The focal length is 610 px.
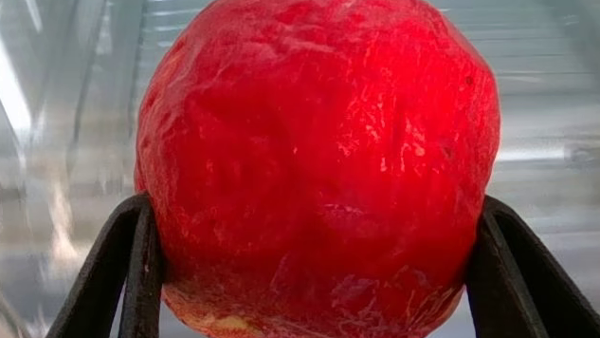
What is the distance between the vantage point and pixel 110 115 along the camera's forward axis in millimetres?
453

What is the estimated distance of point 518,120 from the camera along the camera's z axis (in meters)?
0.462

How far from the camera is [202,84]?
0.109 meters

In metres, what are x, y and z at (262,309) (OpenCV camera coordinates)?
(-0.007, 0.025, 0.108)

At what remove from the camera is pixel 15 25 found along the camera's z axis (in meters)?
0.415

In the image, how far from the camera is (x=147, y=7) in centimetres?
52.0

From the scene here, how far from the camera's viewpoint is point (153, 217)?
0.381 feet

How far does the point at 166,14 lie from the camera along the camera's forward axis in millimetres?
522

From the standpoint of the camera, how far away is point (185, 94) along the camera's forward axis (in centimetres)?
11.1

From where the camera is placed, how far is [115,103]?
0.458 meters
